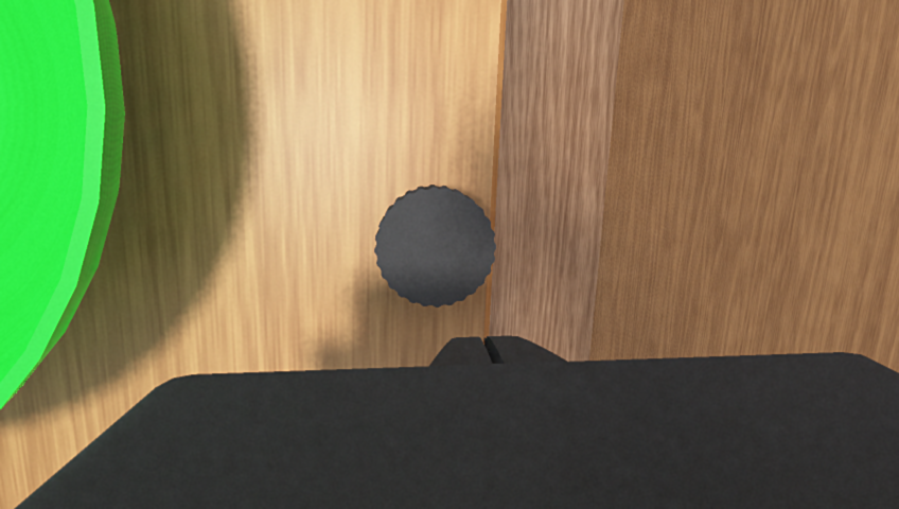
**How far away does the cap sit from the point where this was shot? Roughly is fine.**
0.14 m

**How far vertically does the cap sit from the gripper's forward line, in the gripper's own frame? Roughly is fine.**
up by 0.03 m

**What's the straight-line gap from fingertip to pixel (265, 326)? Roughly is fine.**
0.07 m

